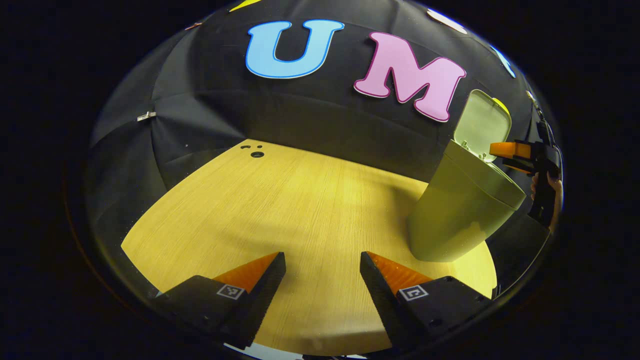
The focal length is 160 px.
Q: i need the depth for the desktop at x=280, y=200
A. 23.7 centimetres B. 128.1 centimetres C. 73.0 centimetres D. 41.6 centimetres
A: D
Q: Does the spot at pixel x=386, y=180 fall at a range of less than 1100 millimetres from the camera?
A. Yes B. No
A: A
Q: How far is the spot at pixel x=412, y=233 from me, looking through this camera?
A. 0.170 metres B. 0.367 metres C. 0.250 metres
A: B
